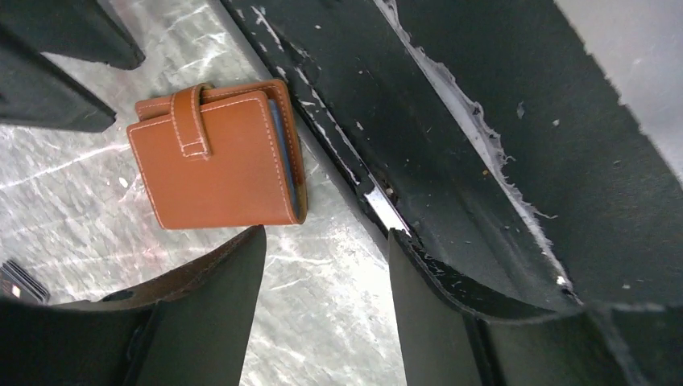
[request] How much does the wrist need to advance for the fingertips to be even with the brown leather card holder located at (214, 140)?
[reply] 62 mm
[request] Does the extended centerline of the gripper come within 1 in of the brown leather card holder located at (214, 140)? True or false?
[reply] False
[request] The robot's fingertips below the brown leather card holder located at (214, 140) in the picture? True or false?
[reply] True
